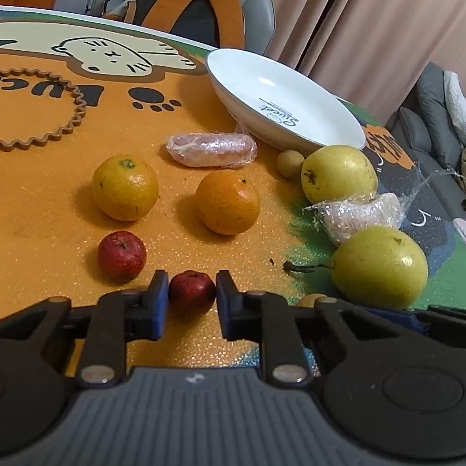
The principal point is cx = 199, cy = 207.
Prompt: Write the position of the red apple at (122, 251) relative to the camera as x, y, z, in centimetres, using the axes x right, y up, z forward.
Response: (-3.6, -2.6, 16.0)

